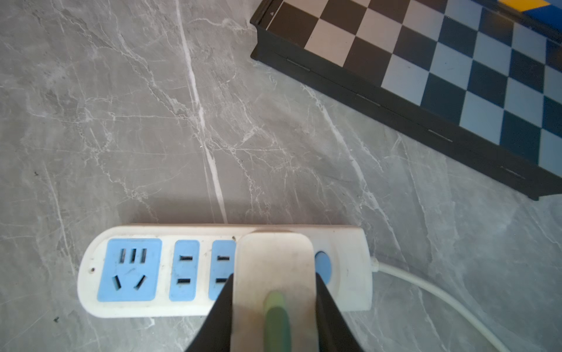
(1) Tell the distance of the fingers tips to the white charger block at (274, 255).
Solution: 3cm
